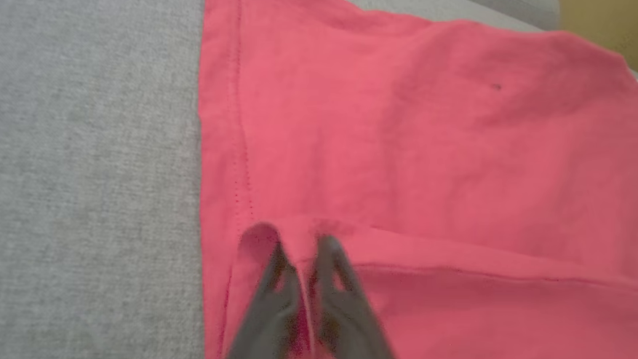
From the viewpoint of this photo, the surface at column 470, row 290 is 0.13 metres away.
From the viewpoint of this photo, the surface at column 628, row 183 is 0.21 metres away.
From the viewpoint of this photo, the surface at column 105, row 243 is 0.11 metres away.
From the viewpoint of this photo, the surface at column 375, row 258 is 0.11 metres away.
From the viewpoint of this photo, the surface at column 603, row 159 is 0.21 metres away.
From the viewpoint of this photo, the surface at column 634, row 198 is 0.21 metres away.
